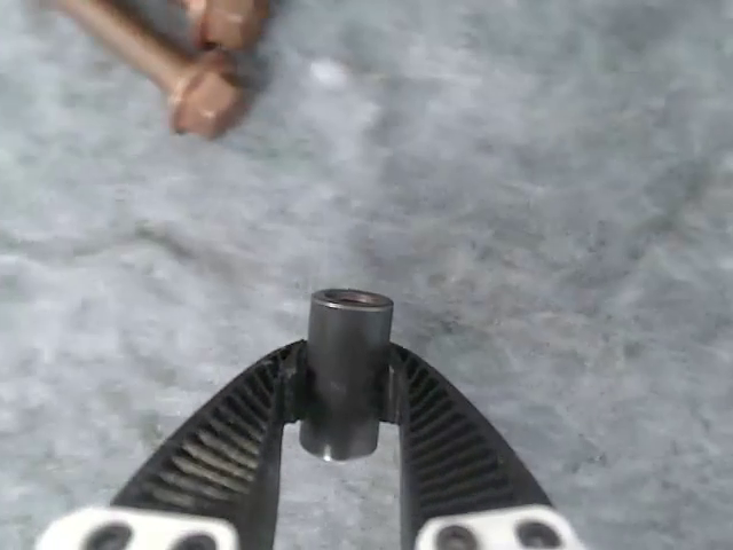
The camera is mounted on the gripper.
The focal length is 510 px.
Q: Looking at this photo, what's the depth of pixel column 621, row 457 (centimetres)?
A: 14.3cm
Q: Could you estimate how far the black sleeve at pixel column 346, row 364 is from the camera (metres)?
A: 0.110m
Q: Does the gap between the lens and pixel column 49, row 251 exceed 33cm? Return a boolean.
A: false
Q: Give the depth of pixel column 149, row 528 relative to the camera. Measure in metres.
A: 0.072m
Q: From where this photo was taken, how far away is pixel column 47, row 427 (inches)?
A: 5.7in
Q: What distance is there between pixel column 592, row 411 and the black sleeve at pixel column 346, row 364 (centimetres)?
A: 7.4cm
